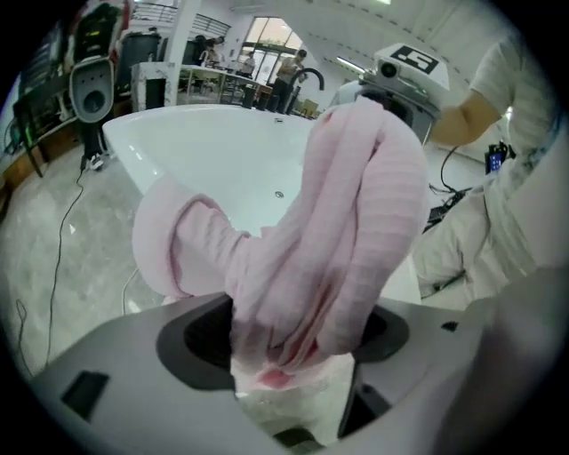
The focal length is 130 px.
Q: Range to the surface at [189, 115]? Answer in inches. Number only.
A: 10.4
